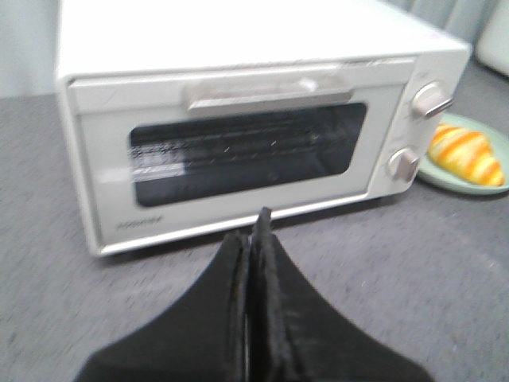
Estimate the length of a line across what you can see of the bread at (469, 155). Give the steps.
Real size: about 6.8 cm
Edges: (461, 177), (479, 132)
Size in pixels = sqrt((479 - 461)^2 + (177 - 132)^2) = 48 px
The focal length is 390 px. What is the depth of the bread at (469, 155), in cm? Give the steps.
Depth = focal length * real size / size in pixels = 390 * 6.8 / 48 = 55.2 cm
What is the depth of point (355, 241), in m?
0.439
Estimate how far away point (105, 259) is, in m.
0.390
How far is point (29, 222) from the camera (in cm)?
42.2
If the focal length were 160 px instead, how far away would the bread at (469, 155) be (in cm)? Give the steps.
Depth = focal length * real size / size in pixels = 160 * 6.8 / 48 = 22.7 cm
